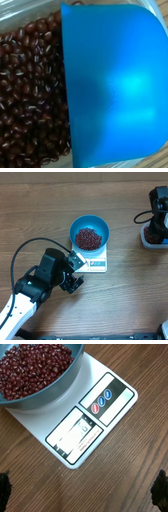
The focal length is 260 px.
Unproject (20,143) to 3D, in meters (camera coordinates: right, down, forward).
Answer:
(-0.042, 0.040, 0.169)

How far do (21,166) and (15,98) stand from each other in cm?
4.7

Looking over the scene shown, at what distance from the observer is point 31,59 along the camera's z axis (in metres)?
0.164

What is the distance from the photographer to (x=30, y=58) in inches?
6.45

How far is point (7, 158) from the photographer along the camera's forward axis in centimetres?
16.6

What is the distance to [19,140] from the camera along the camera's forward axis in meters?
0.169

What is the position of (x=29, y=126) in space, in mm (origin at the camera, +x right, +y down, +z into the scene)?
(-36, 29, 171)

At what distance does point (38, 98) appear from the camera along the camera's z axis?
0.169 m

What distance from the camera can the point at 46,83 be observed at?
0.556 feet

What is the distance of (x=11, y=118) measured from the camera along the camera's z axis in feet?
0.537

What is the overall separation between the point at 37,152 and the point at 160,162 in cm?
12.8

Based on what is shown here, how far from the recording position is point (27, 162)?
170 millimetres

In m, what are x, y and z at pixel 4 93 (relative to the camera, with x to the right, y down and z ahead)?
(-0.049, 0.006, 0.159)

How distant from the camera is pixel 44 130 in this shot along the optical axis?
0.576ft
